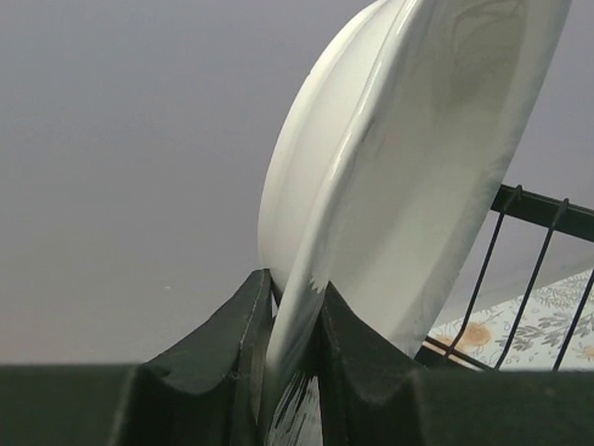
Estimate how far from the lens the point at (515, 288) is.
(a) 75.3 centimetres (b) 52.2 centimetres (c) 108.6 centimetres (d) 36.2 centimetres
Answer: (b) 52.2 centimetres
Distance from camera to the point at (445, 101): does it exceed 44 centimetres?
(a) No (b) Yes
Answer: (a) No
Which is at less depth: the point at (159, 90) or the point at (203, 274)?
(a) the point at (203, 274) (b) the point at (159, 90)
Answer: (b) the point at (159, 90)
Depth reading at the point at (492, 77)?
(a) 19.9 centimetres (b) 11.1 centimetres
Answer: (a) 19.9 centimetres
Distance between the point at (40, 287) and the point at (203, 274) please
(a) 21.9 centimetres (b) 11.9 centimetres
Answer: (b) 11.9 centimetres
